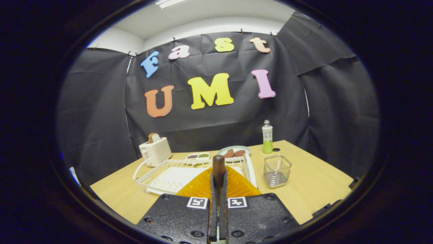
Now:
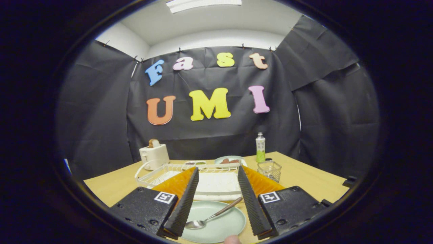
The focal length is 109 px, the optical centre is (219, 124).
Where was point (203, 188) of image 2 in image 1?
hidden
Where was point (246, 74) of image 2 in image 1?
[248, 58]
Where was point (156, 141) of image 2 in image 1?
[155, 135]
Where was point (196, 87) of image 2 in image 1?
[195, 75]
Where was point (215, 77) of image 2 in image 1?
[214, 62]
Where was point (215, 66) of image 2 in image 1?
[214, 51]
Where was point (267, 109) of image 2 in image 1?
[273, 94]
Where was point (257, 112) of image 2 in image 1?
[263, 97]
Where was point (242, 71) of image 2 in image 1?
[243, 55]
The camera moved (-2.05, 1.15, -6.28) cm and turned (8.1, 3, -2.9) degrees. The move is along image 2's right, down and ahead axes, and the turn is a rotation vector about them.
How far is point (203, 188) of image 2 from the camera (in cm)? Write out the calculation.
Same point in image 1: hidden, so can't triangulate
Depth by eye ≈ 34.7 cm
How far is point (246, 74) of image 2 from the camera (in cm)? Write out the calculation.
Same point in image 1: (248, 58)
Lens distortion: too large to triangulate
Depth by eye ≈ 98.3 cm
